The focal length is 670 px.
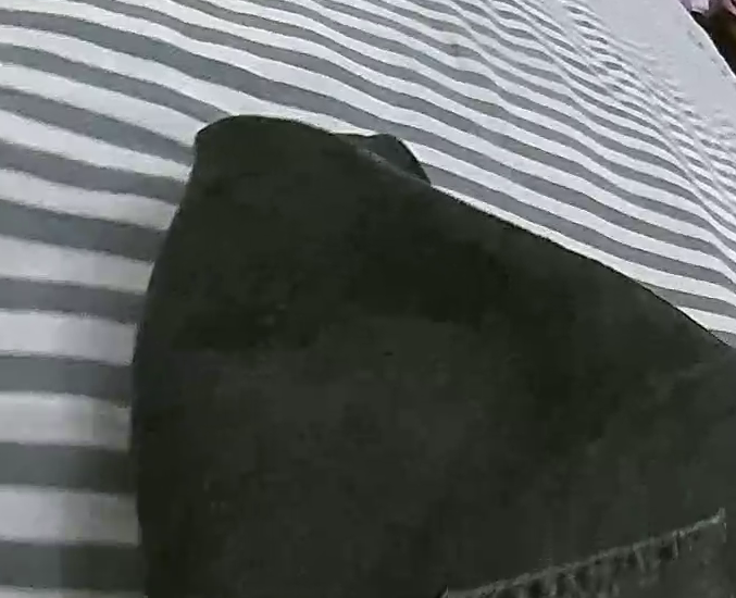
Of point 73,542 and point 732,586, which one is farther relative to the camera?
point 732,586

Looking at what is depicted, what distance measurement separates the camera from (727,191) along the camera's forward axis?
466 millimetres

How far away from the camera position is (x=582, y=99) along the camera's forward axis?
1.177 ft

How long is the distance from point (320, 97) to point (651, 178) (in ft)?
0.744

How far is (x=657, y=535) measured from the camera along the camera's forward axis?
152 mm

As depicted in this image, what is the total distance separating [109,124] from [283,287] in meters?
0.071

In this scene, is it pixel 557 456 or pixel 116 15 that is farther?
pixel 116 15

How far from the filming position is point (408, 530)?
0.116 m

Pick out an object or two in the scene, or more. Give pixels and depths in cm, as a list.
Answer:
- dark pants (419, 405): 13.1 cm

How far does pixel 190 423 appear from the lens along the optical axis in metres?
0.109

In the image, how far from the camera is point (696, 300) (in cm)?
30.9

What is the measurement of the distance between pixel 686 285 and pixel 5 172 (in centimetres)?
29.6

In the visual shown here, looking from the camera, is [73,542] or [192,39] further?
[192,39]

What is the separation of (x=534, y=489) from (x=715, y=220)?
0.336 metres

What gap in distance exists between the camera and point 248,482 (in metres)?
0.106

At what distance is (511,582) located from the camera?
0.122m

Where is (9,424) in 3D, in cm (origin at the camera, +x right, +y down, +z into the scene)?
(-6.5, 2.0, 10.7)

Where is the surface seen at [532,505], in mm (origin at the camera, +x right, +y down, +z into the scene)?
(35, 42, 135)
